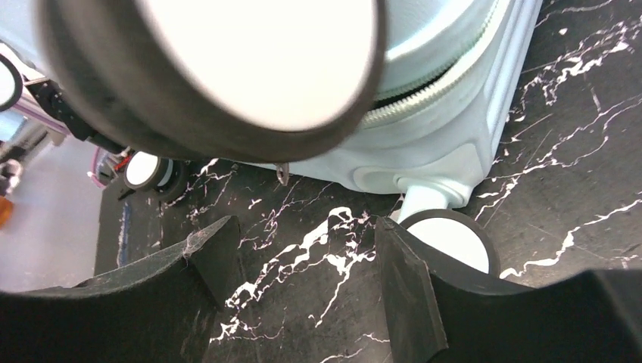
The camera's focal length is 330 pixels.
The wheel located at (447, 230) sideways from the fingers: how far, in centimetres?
The TCP must translate sideways to align with the wheel located at (447, 230), by 7.2 centimetres to the right.
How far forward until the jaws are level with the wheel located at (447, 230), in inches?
Along the gripper's pointing direction, the wheel located at (447, 230) lies ahead of the fingertips by 0.3 inches.
